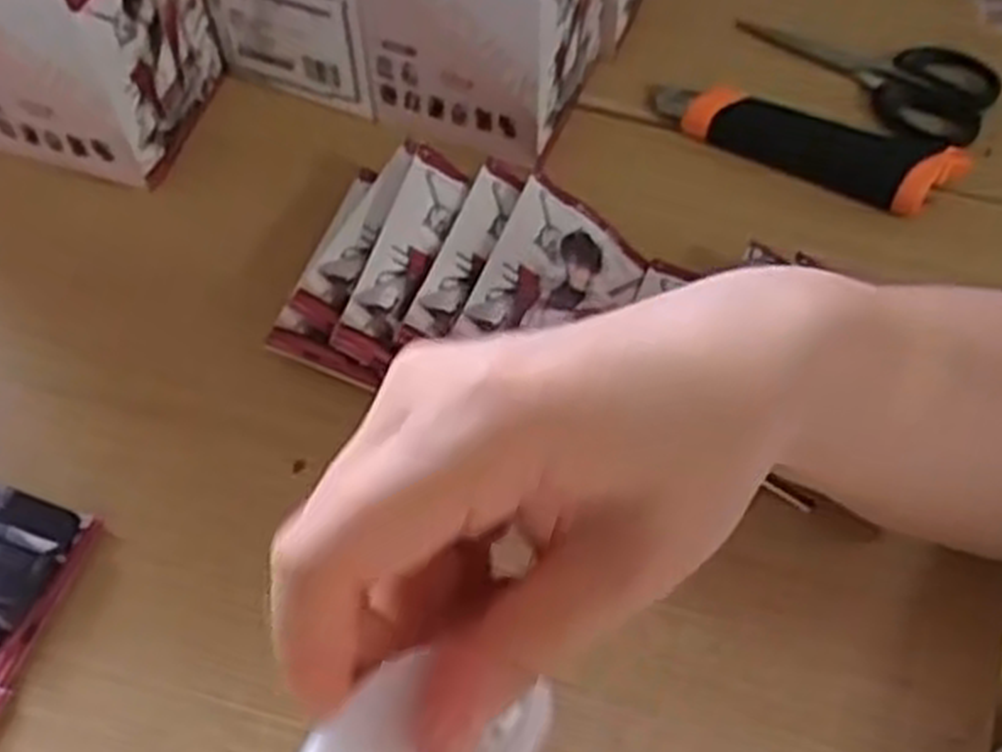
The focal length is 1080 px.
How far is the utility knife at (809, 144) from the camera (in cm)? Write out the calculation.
Opposite edges: (649, 95), (961, 177)
True size across the line of sight ≈ 15.2 cm
Size in pixels = √((961 − 649)² + (177 − 95)²) = 323 px
Distance = focal length × true size / size in pixels = 1080 × 15.2 / 323 = 50.8 cm
